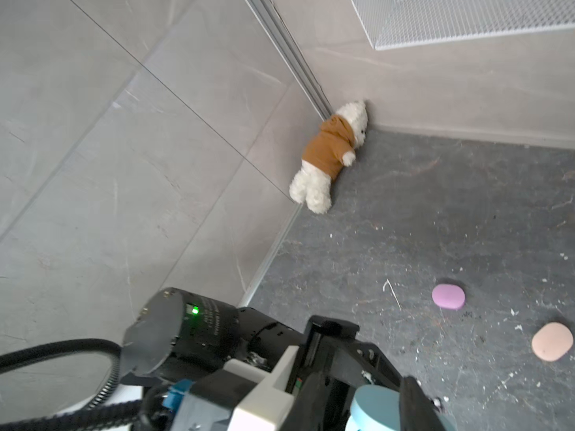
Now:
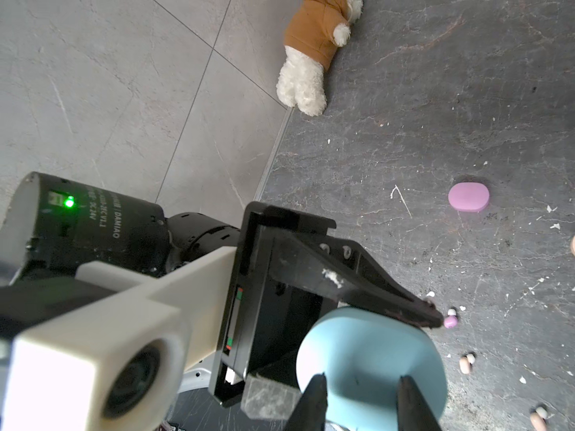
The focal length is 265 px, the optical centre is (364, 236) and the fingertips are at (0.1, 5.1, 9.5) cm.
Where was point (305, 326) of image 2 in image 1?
[333, 405]
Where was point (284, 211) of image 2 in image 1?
[333, 323]
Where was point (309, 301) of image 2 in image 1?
[338, 389]
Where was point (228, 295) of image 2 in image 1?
[288, 382]
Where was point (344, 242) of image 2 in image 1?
[369, 346]
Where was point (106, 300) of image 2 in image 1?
[257, 388]
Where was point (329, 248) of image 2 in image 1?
[362, 352]
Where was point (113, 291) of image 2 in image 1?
[255, 382]
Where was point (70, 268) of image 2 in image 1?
[190, 358]
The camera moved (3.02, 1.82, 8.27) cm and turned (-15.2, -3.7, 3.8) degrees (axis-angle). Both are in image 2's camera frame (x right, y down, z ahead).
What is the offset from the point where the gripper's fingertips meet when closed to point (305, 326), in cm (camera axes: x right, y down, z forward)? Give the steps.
Match in image 1: (333, 405)
Lens distortion: small
Without the rotation = (333, 405) rotated by (15.2, 3.7, -3.8) degrees = (361, 319)
Shift in x = 361 - 305 = 56 px
Pixels from centre = 361 - 364 = -3 px
Depth = (focal length * move right - pixels from centre * move ahead) / shift = (265 * 3.02 - (-3) * 8.27) / 56 = (800.3 - (-24.81)) / 56 = 825.11 / 56 = 14.7 cm
Right of the camera: about -3.3 cm
Down from the camera: about 4.7 cm
Offset = (right, down, depth) - fingertips = (-3.3, 4.7, 14.7) - (0.1, 5.1, 9.5) = (-3.4, -0.4, 5.2) cm
Would the fingertips close on that exact spot? no
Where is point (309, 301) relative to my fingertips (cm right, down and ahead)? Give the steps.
Match in image 1: (338, 389)
Lens distortion: small
Without the rotation = (338, 389) rotated by (15.2, 3.7, -3.8) degrees = (364, 306)
Shift in x = 364 - 309 = 55 px
Pixels from centre = 364 - 364 = 0 px
Depth = (focal length * move right - pixels from centre * move ahead) / shift = (265 * 3.02 - 0 * 8.27) / 55 = (800.3 - 0) / 55 = 800.3 / 55 = 14.6 cm
Right of the camera: about -3.0 cm
Down from the camera: about 3.3 cm
Offset = (right, down, depth) - fingertips = (-3.0, 3.3, 14.6) - (0.1, 5.1, 9.5) = (-3.1, -1.8, 5.1) cm
Would the fingertips close on that exact spot? no
